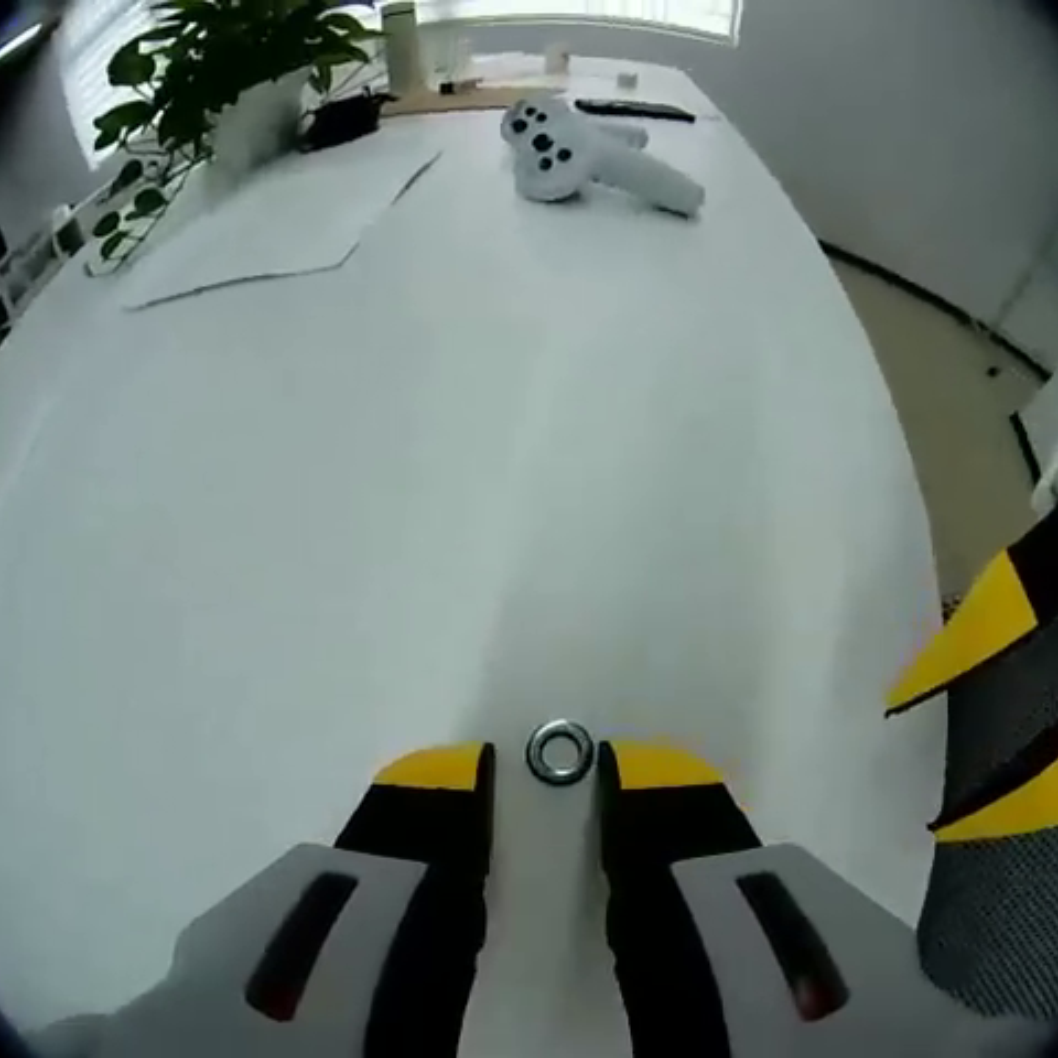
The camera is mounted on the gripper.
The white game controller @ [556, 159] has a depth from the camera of 23.7 cm.
